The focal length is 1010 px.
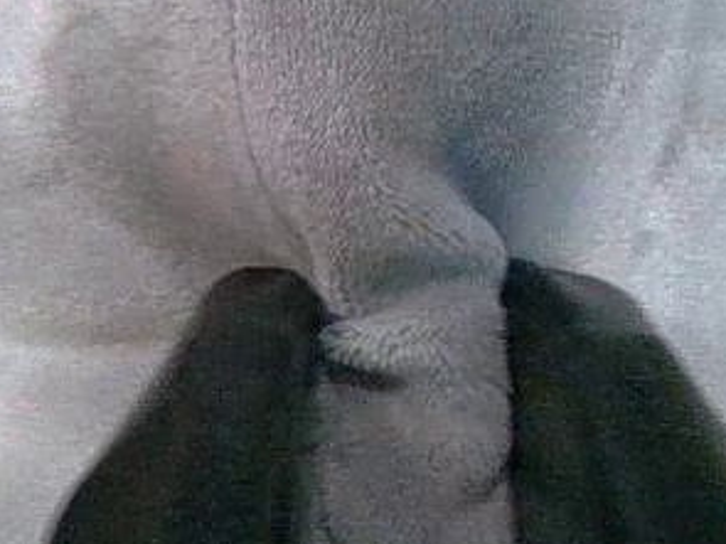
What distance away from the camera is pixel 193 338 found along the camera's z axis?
8.7cm

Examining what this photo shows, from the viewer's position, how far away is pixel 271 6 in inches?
3.43

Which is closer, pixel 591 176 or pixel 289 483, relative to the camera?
pixel 289 483

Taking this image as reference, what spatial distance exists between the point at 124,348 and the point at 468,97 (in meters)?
0.04

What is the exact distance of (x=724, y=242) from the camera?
121mm

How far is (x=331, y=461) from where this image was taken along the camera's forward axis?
85 mm

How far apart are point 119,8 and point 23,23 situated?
1.5 centimetres

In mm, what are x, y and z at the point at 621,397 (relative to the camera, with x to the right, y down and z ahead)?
(18, 9, 73)

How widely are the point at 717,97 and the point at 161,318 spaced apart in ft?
0.22

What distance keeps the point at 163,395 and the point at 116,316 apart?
0.03m

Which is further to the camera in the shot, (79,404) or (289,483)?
(79,404)

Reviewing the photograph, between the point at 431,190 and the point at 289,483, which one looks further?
the point at 431,190

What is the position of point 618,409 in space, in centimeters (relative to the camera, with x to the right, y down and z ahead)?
(1.8, 1.0, 7.2)

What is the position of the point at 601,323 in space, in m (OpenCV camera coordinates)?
(0.019, 0.004, 0.081)

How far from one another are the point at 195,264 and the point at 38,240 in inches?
0.77

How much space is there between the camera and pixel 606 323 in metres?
0.08

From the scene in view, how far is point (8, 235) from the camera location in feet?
0.36

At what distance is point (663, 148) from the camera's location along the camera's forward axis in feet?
0.37

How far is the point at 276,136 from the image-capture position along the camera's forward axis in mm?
89

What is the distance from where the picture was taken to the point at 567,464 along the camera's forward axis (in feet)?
0.23

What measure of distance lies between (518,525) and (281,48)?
0.04 m
